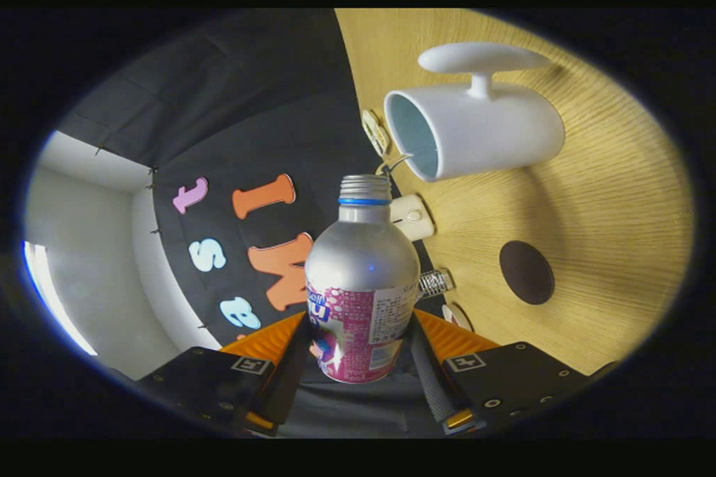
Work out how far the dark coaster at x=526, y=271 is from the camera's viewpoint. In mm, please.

190 mm, roughly.

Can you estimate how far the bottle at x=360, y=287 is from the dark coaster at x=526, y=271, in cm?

My estimate is 20.4 cm.

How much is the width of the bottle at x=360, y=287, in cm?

Best guess: 5.8 cm.

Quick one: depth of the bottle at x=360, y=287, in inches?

The camera is 4.0 in from the bottle at x=360, y=287.

